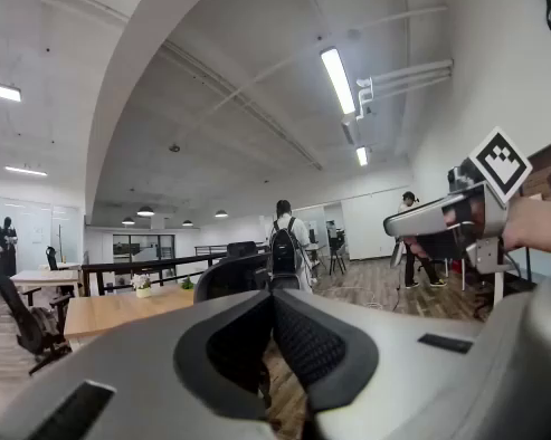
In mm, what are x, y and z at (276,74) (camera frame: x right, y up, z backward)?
(47, 2104, -1936)

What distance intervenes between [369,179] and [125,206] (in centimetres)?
919.6

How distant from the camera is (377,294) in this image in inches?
98.85

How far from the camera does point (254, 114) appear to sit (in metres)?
2.65

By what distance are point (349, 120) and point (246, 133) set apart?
2167mm

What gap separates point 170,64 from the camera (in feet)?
4.68

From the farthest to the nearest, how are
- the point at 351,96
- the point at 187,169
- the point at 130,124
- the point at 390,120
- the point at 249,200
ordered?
1. the point at 249,200
2. the point at 187,169
3. the point at 390,120
4. the point at 130,124
5. the point at 351,96

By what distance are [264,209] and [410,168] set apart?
518.2 centimetres

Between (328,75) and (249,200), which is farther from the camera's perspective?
(249,200)

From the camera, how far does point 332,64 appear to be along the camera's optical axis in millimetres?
1300

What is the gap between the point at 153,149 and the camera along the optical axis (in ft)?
10.32

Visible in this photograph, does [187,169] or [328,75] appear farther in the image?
[187,169]

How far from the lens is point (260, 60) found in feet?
5.51

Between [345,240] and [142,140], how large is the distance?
6449 millimetres

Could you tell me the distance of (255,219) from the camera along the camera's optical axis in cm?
611.6

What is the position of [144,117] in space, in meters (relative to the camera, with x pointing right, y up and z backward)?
(-2.341, 1.819, -2.200)

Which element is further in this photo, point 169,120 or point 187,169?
point 187,169

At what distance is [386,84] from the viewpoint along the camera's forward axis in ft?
5.08

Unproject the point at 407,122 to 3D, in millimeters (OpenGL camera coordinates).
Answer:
(2880, 2032, -2776)

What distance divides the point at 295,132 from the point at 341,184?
2.80m

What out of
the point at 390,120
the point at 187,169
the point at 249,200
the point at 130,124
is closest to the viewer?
the point at 130,124

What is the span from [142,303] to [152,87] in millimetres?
2825

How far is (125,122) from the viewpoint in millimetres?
2124
